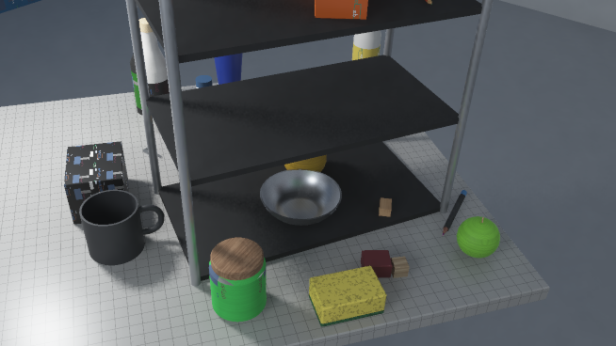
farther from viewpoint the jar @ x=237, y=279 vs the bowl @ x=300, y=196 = The bowl.
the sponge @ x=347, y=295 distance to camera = 90 centimeters.
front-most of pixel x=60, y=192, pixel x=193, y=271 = Pixel x=193, y=271.
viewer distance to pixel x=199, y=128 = 95 centimeters.
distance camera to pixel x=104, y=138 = 127 centimeters.
